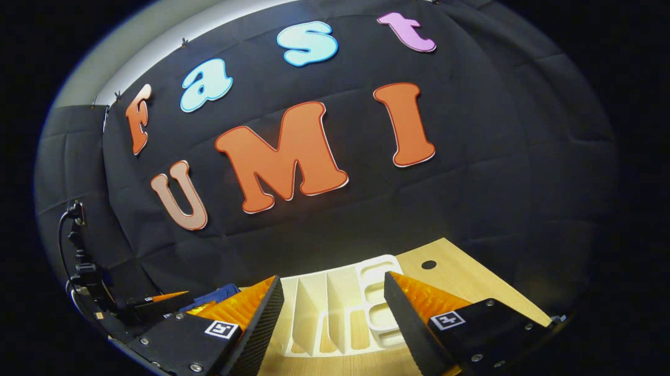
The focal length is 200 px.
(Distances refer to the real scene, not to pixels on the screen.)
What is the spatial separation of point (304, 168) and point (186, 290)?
0.839 m

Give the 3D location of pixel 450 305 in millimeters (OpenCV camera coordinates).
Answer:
(68, 76, 80)

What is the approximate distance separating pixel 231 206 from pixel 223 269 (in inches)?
13.02

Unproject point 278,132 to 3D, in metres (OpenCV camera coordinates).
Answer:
(-0.159, -0.182, 0.539)

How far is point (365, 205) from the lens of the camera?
631 mm

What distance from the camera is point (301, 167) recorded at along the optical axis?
22.56 inches

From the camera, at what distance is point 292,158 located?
22.15 inches

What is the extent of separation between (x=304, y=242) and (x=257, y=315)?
22.98 inches

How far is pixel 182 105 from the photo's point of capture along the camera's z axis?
475 millimetres

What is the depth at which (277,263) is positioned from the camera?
0.671 metres

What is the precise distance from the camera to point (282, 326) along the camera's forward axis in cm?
43.0

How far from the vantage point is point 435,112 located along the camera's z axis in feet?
1.852

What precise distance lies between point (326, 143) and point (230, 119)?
1.023ft

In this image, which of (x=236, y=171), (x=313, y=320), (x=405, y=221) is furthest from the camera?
(x=405, y=221)

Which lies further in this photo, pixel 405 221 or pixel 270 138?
pixel 405 221

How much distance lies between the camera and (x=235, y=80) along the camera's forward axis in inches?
19.06

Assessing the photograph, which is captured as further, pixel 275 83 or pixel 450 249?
pixel 450 249

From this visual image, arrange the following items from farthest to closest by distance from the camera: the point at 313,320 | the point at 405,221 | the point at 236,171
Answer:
the point at 405,221 → the point at 236,171 → the point at 313,320

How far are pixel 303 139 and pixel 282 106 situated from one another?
132 millimetres

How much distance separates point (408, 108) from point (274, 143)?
16.96 inches

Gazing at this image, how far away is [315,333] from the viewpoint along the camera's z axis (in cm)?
40.5

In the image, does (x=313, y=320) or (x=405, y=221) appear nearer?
(x=313, y=320)

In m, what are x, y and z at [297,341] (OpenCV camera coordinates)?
(-0.072, 0.368, 0.293)
